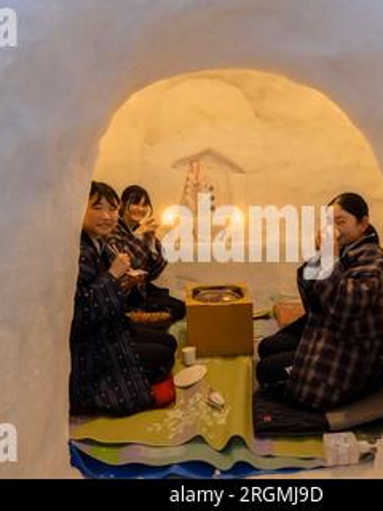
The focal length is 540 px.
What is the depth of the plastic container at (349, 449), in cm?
166.9
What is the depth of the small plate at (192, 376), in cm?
229.1
